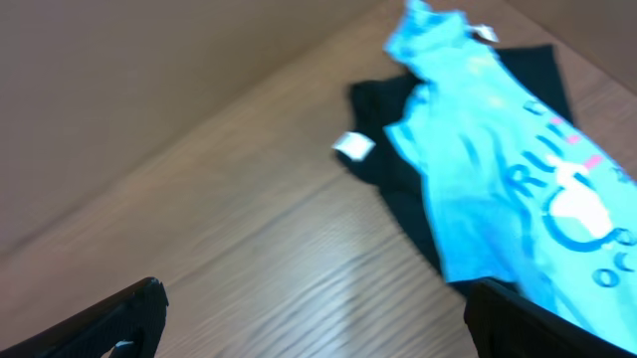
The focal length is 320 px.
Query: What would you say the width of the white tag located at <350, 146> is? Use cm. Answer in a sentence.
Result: To grasp the white tag located at <350, 146>, the gripper must open about 3.5 cm.
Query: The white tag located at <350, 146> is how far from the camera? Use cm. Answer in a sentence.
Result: The z-distance from the camera to the white tag located at <350, 146> is 34.9 cm.
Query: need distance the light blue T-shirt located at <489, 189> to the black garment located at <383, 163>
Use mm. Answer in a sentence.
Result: The Euclidean distance from the light blue T-shirt located at <489, 189> to the black garment located at <383, 163> measures 103 mm.
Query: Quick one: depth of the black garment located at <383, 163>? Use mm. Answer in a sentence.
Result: From the viewpoint of this photo, the black garment located at <383, 163> is 340 mm away.
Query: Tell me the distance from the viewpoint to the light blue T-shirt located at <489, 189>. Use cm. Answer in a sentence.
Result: Looking through the camera, the light blue T-shirt located at <489, 189> is about 30.3 cm away.
